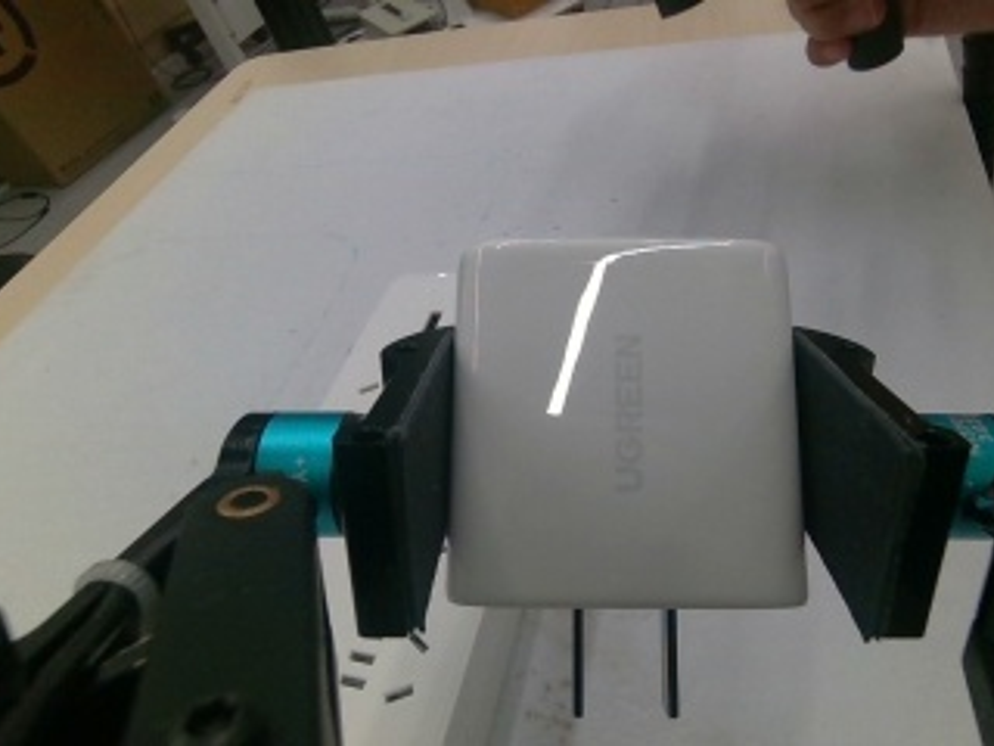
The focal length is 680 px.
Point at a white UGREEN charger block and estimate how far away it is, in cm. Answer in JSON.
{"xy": [625, 508], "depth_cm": 9.2}
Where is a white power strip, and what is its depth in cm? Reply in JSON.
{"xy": [420, 691], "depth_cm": 17.4}
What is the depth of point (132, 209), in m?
0.473
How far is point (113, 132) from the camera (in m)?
2.260
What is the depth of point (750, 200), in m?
0.322
